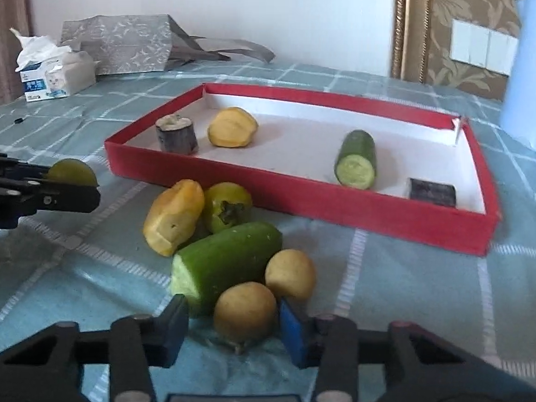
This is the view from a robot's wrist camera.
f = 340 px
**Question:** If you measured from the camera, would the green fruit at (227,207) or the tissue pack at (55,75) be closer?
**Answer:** That would be the green fruit.

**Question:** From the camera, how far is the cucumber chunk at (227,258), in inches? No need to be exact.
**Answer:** The depth is 7 in.

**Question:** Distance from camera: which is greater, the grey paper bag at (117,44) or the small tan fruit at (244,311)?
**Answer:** The grey paper bag is farther.

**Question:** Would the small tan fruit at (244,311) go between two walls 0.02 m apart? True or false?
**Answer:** False

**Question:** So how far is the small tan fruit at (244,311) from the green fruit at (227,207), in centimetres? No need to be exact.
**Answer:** Roughly 8 cm in a straight line.

